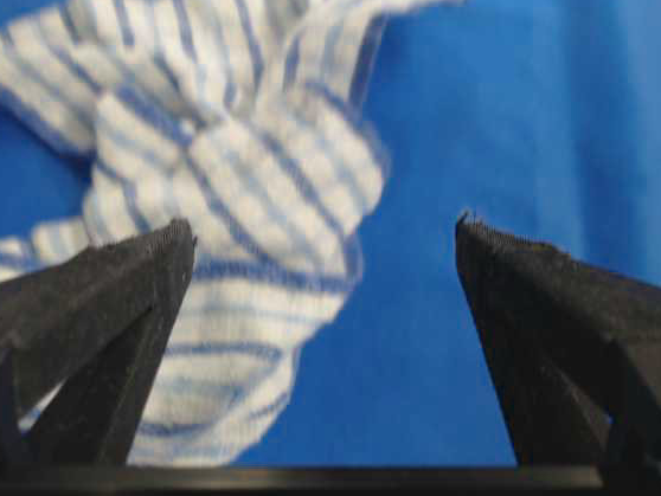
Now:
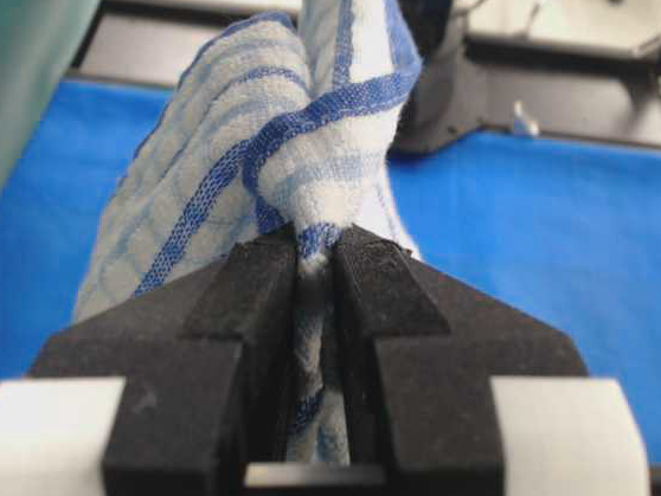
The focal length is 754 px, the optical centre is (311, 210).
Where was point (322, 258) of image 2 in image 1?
moved
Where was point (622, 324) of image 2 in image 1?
out of view
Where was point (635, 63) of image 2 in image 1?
out of view
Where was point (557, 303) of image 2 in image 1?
out of view
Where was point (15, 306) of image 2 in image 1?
out of view
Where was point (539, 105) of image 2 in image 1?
out of view
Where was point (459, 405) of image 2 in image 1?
on the gripper
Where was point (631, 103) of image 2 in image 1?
out of view
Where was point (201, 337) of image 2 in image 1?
on the gripper
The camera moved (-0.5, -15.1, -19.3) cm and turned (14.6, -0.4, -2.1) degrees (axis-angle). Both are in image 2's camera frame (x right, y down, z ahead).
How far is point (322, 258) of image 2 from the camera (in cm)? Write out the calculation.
In image 1: it moved, so can't triangulate
Depth ≈ 12.8 cm
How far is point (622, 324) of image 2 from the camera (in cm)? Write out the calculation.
In image 1: out of view, so can't triangulate
Depth ≈ 56.9 cm
